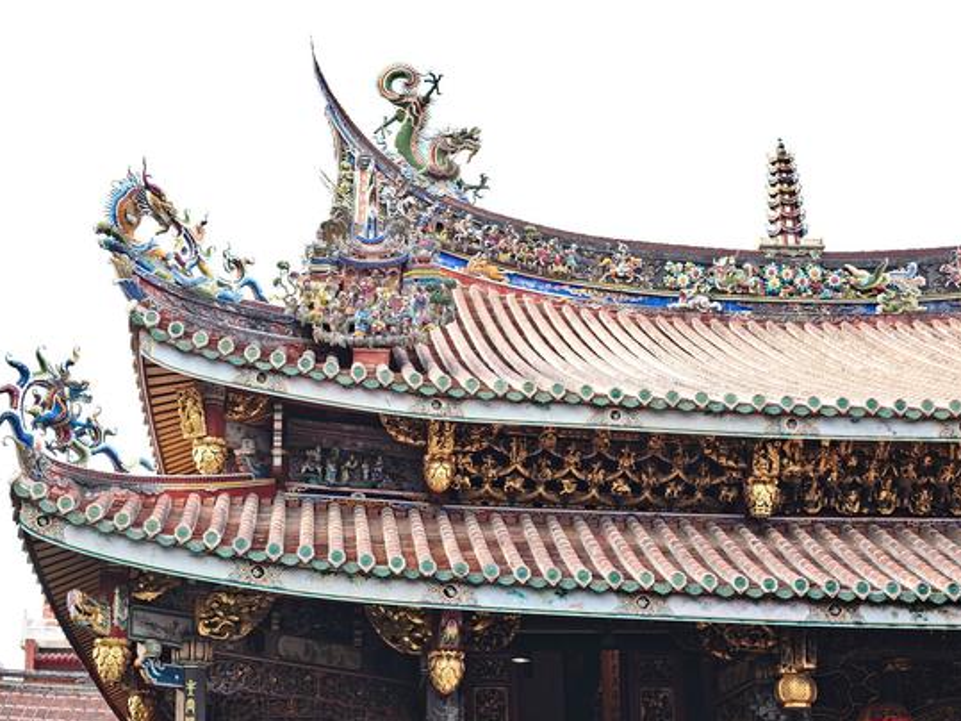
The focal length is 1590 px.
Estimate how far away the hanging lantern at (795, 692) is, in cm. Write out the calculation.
Edges: (774, 689), (817, 689)
Physical size ≈ 32.4 cm
Apparent size = 817 − 774 = 43 px
Distance from the camera = focal length × physical size ÷ apparent size = 1590 × 32.4 ÷ 43 = 1198.0 cm
